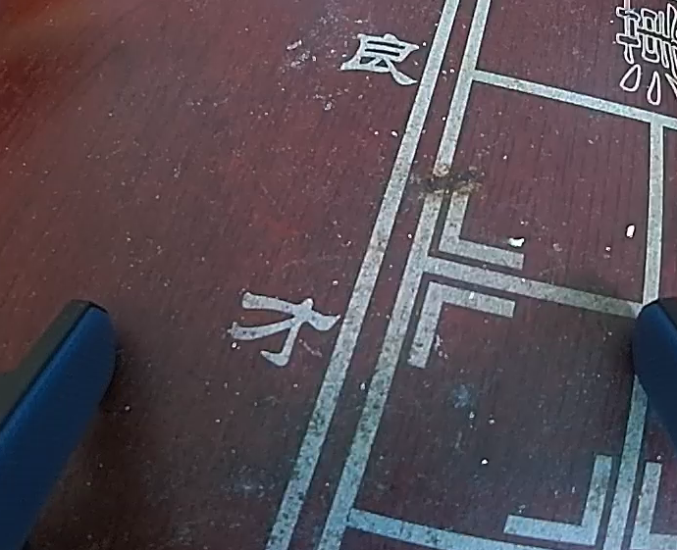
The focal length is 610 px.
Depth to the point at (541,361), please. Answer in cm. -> The point at (541,361) is at a depth of 9.2 centimetres.
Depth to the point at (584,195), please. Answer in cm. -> The camera sees the point at (584,195) at a depth of 10.3 centimetres.
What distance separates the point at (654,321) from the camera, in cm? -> The camera's distance to the point at (654,321) comes out to 8.3 centimetres.
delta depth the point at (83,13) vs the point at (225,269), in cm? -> The point at (83,13) is farther from the camera than the point at (225,269) by 2.9 centimetres.
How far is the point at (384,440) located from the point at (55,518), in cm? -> A straight line from the point at (384,440) to the point at (55,518) would be 5.4 centimetres long.
